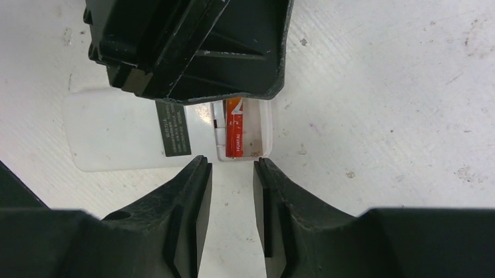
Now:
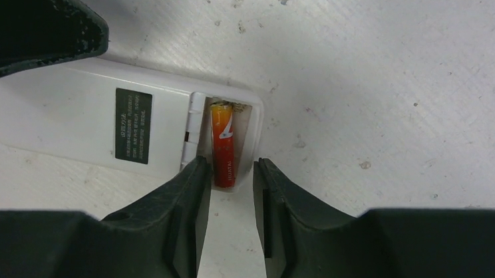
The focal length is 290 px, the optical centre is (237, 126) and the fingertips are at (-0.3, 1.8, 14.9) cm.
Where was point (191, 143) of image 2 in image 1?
[220, 130]
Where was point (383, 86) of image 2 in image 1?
[369, 114]
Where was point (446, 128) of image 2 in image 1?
[413, 152]
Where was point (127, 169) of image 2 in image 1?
[176, 164]
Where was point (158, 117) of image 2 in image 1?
[190, 115]
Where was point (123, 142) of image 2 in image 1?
[169, 142]
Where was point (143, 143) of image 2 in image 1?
[184, 138]
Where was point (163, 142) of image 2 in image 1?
[199, 134]
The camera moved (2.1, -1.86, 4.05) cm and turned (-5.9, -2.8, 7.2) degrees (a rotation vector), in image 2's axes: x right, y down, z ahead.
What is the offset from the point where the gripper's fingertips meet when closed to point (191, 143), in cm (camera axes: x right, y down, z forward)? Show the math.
In image 1: (220, 130)
Lens distortion: small
Corrected for the turn = (220, 130) rotated by (5.9, 2.8, -7.2) degrees = (233, 101)
Shift in x = 233 - 191 = 42 px
Pixels from centre = 233 - 237 = -4 px
Depth = (focal length * move right - pixels from centre * move ahead) / shift = (290 * 2.1 - (-4) * 4.05) / 42 = (609 - (-16.2)) / 42 = 625.2 / 42 = 14.9 cm
Right of the camera = (x - centre x) * depth / focal length = (191 - 237) * 14.9 / 290 = -2.4 cm
Down from the camera = (y - centre y) * depth / focal length = (143 - 126) * 14.9 / 290 = 0.9 cm
Offset = (right, down, depth) - fingertips = (-2.4, 0.9, 14.9) - (-0.3, 1.8, 14.9) = (-2.1, -0.9, 0.0) cm
Would closing now pinch that exact spot? maybe
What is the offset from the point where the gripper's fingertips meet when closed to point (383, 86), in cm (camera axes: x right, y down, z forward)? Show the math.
In image 1: (369, 114)
Lens distortion: small
Corrected for the turn = (369, 114) rotated by (5.9, 2.8, -7.2) degrees = (384, 65)
Shift in y = 65 - 86 = -21 px
Pixels from centre = 65 - 126 = -61 px
Depth = (focal length * move down - pixels from centre * move ahead) / shift = (290 * (-1.86) - (-61) * 4.05) / (-21) = (-539.4 - (-247.05)) / (-21) = -292.35 / (-21) = 13.9 cm
Right of the camera = (x - centre x) * depth / focal length = (383 - 237) * 13.9 / 290 = 7.0 cm
Down from the camera = (y - centre y) * depth / focal length = (86 - 126) * 13.9 / 290 = -1.9 cm
Offset = (right, down, depth) - fingertips = (7.0, -1.9, 13.9) - (-0.3, 1.8, 14.9) = (7.3, -3.7, -1.0) cm
Would closing now pinch that exact spot? no
